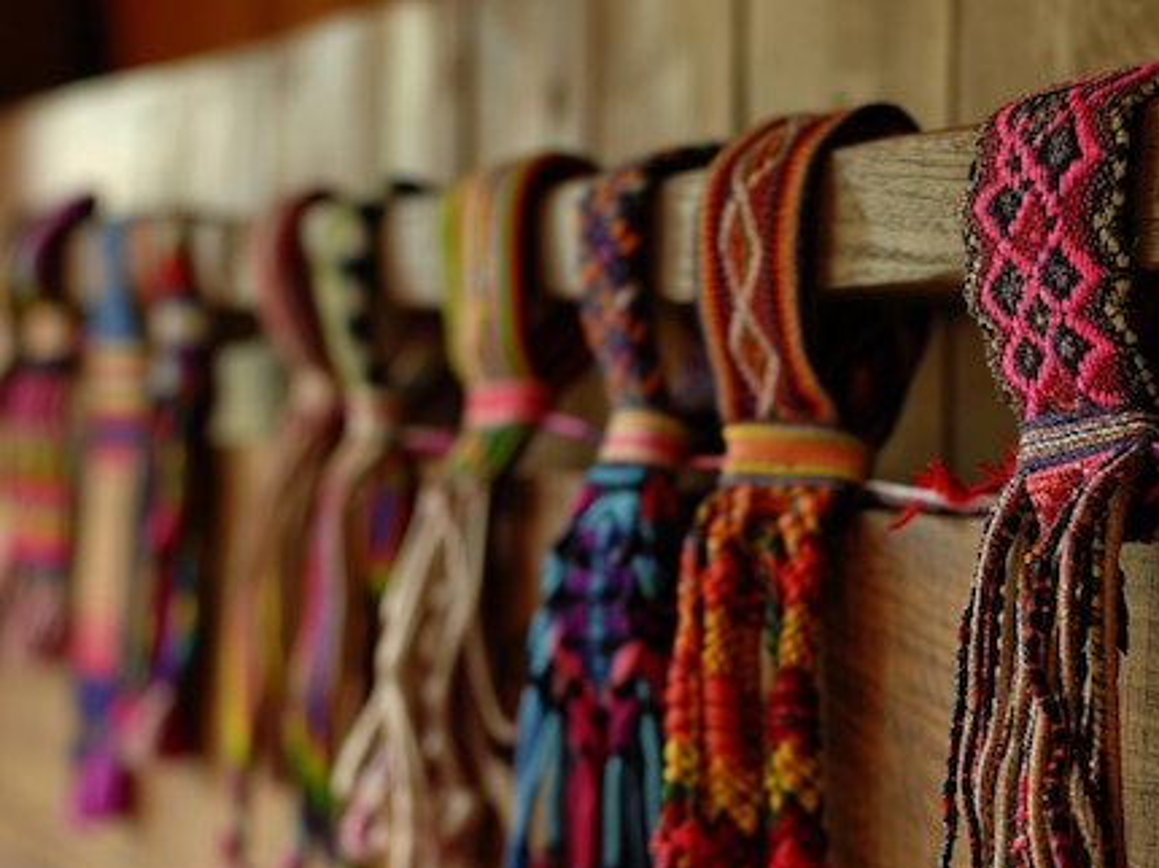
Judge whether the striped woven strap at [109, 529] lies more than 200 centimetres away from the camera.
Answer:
nope
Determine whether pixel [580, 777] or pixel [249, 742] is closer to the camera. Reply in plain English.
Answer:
Between pixel [580, 777] and pixel [249, 742], the one that comes first in depth is pixel [580, 777].
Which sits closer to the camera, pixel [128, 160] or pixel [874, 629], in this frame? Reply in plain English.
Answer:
Measured from the camera, the closer of pixel [128, 160] and pixel [874, 629] is pixel [874, 629].
